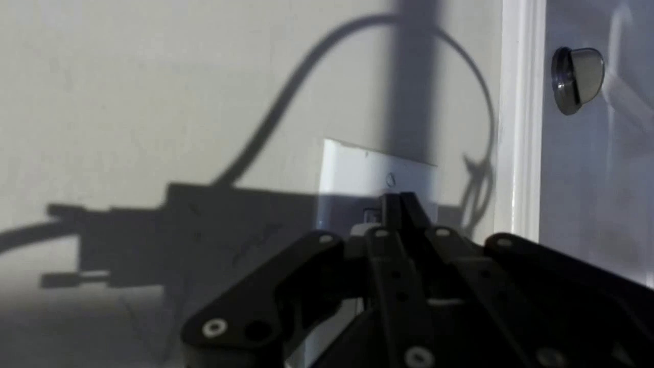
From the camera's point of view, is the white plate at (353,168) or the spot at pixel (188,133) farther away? the white plate at (353,168)
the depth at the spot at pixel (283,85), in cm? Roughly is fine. 15 cm
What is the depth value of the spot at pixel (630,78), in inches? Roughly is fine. 19 in
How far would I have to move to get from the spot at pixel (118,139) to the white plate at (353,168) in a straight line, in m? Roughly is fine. 0.09 m
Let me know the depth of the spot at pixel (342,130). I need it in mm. 167 mm
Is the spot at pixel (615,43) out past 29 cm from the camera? yep
